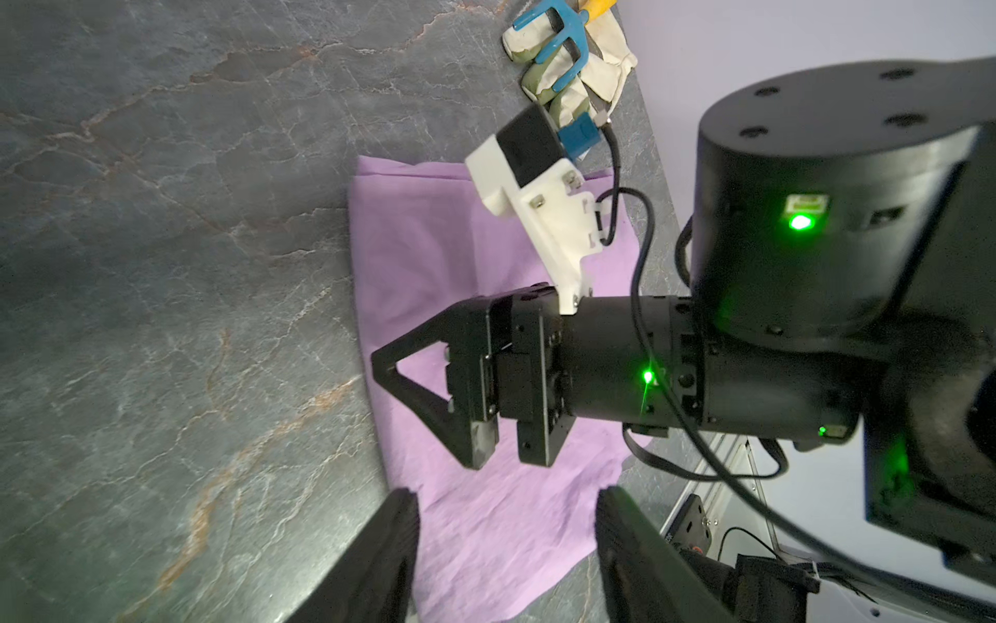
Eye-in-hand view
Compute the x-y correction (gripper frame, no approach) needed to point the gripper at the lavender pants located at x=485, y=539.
Left 11 mm, down 173 mm.
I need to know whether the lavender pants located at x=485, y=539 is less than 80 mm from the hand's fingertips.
Nope.
